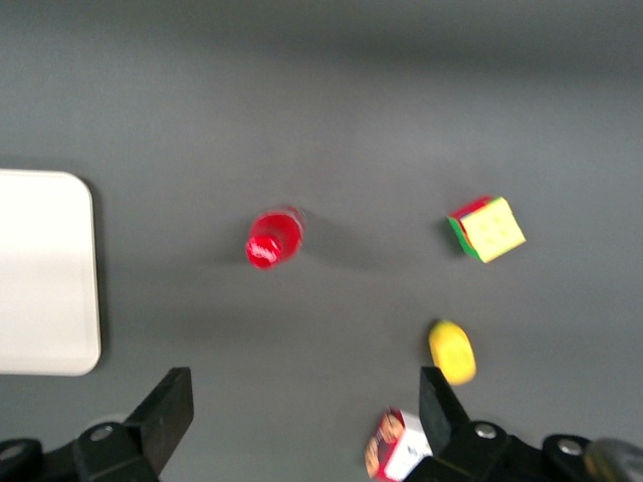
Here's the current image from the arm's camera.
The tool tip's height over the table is 35.3 centimetres.
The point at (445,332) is 3.2 centimetres above the table.
